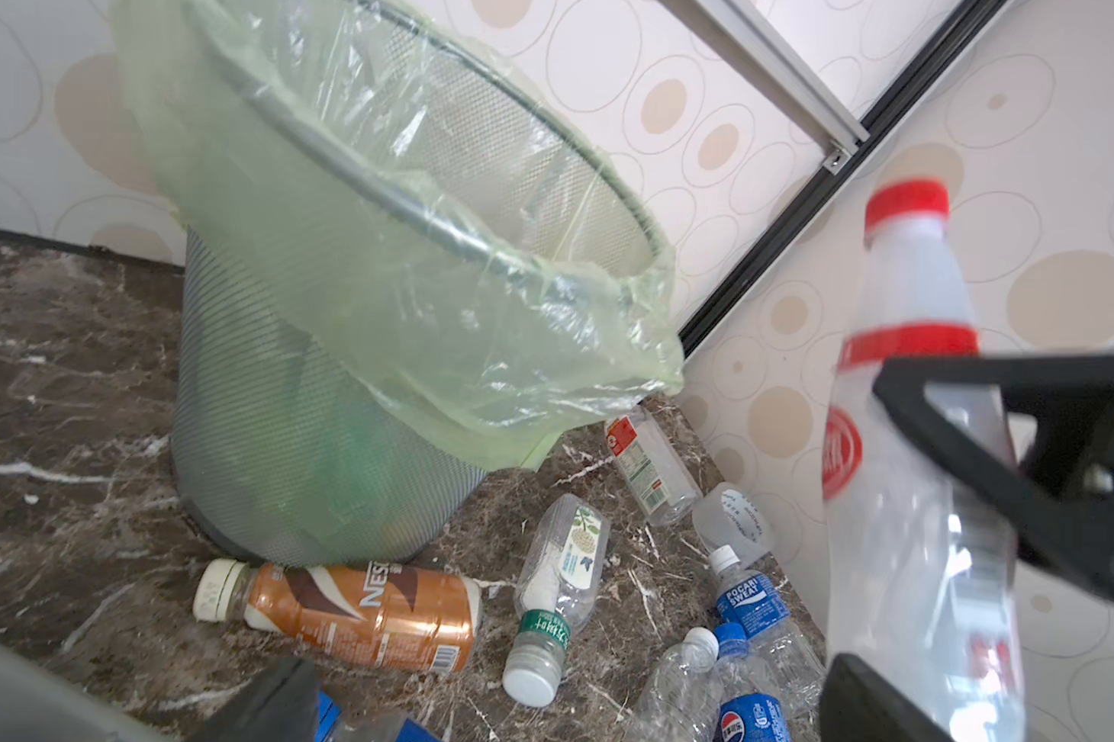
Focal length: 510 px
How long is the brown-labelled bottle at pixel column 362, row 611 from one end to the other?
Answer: 165 mm
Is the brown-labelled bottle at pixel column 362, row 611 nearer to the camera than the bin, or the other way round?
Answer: the bin
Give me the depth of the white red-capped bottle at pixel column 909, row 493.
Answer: 174 mm
